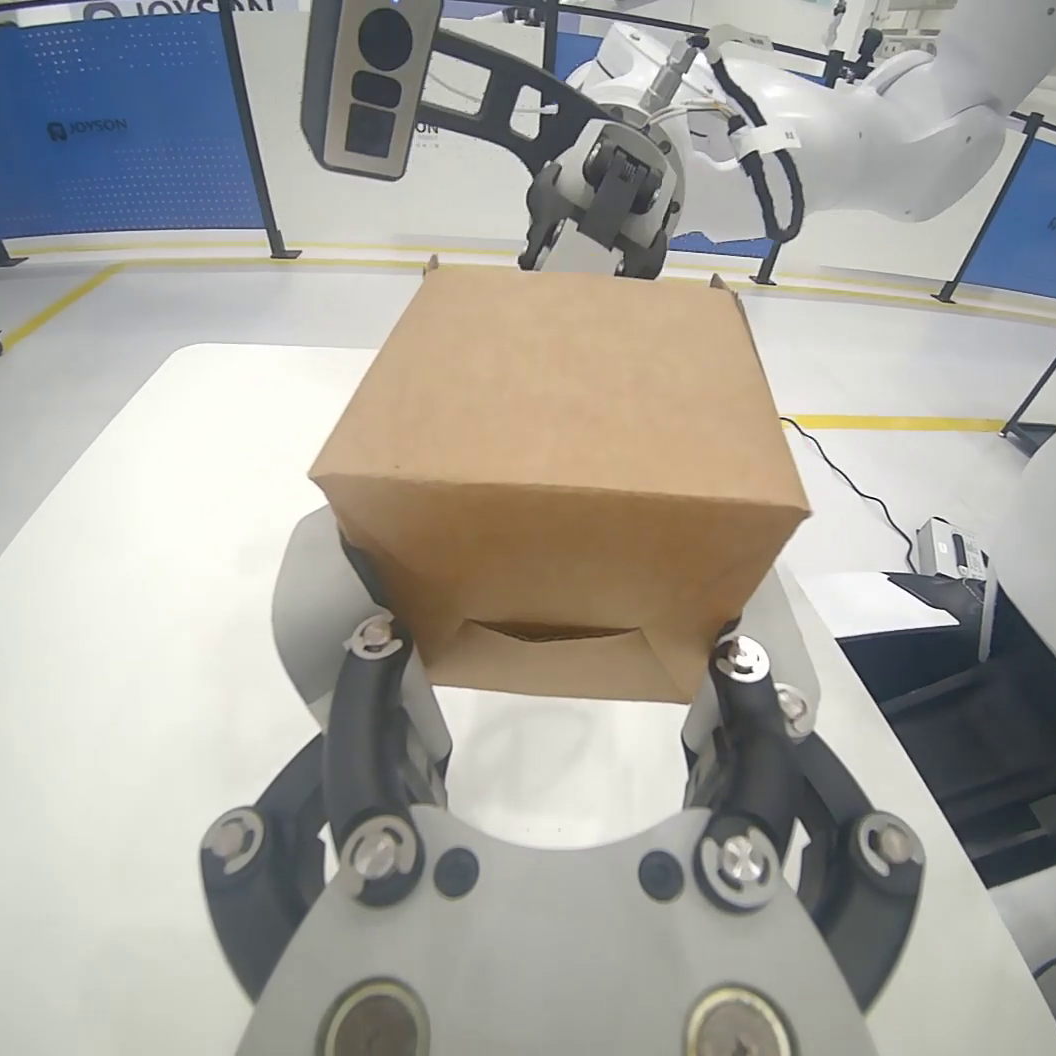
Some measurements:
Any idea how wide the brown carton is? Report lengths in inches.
Roughly 3.1 inches.
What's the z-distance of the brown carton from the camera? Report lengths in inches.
3.0 inches, roughly.
